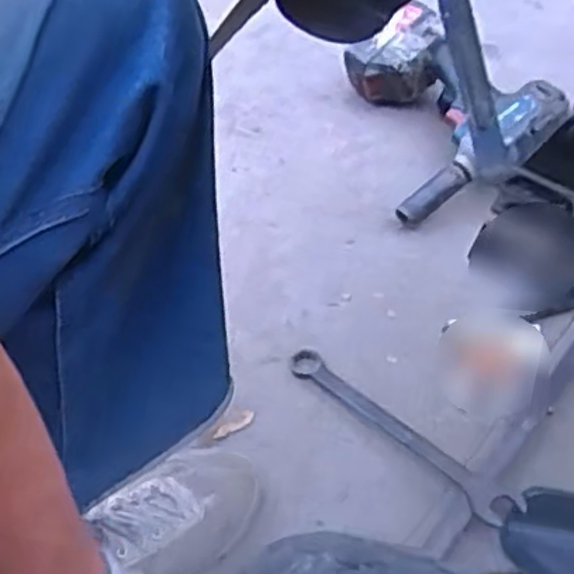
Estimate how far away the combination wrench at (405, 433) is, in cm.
72.8
